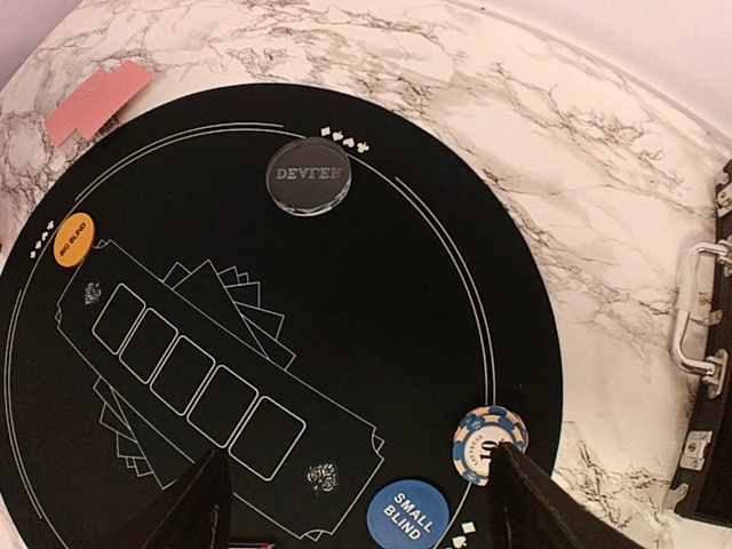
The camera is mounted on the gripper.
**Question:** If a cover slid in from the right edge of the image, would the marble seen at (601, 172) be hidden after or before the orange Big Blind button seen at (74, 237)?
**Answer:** before

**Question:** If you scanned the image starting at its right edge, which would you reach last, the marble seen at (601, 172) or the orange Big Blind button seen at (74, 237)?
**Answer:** the orange Big Blind button

